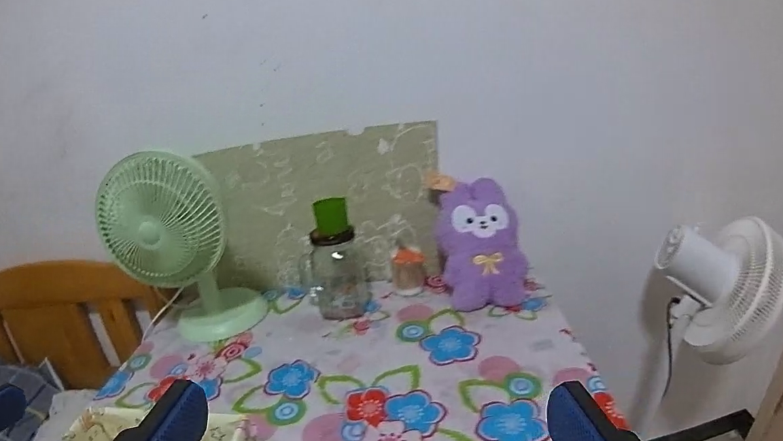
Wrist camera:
**Question:** If we keep only the pixel columns to the left of the green fan at (x=158, y=203)'s center, is the white floor fan at (x=732, y=276)'s center kept?
**Answer:** No.

**Question:** From the camera's perspective, is 'to the left of the purple plush toy' a wrong description of where the green fan at (x=158, y=203) is?
**Answer:** No.

**Question:** If the white floor fan at (x=732, y=276) were nudged slightly to the left in the image, would the gap between it and the purple plush toy in the photo shrink?
**Answer:** Yes.

